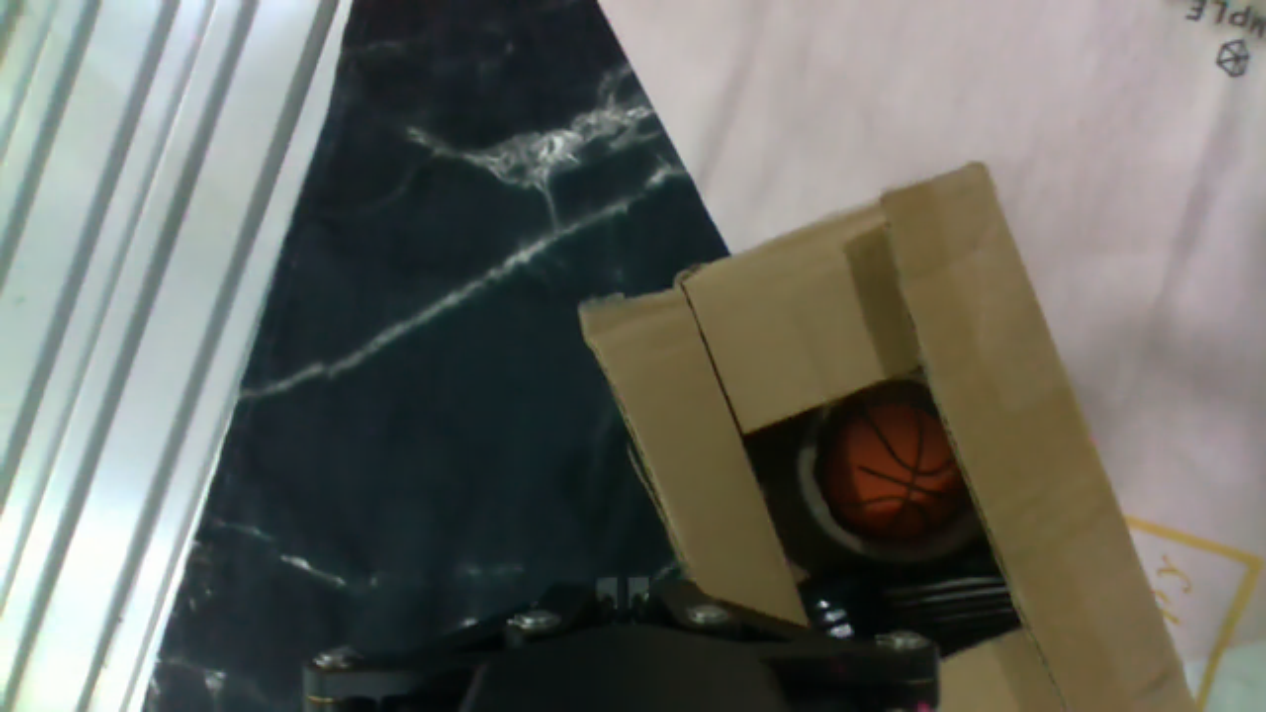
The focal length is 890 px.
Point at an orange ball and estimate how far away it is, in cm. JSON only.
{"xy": [895, 487], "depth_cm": 37.9}
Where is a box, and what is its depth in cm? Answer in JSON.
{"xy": [881, 295], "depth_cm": 29.6}
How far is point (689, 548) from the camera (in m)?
0.257
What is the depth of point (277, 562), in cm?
45.6
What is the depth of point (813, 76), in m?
0.441
